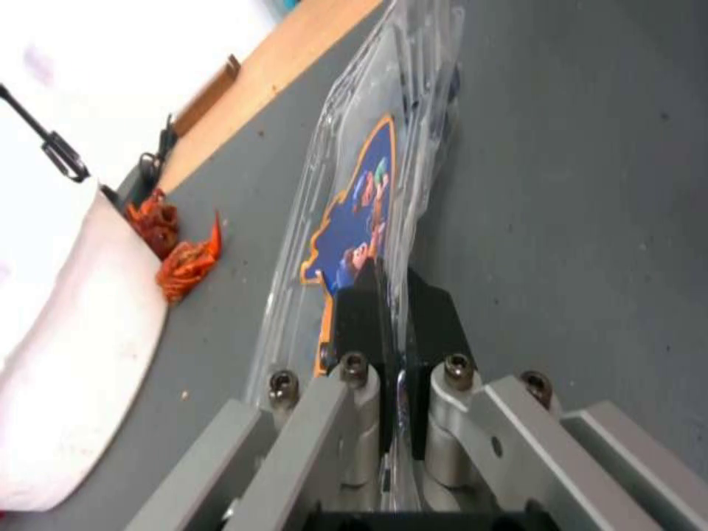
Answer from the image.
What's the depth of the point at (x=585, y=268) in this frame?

The camera is 126 mm from the point at (x=585, y=268).

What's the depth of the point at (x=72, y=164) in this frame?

The camera is 583 mm from the point at (x=72, y=164).

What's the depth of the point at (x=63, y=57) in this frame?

The camera is 630 mm from the point at (x=63, y=57).

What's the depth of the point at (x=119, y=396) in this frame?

The camera is 275 mm from the point at (x=119, y=396).

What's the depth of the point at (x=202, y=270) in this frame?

The camera is 312 mm from the point at (x=202, y=270).

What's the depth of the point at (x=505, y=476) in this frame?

The camera is 73 mm from the point at (x=505, y=476).

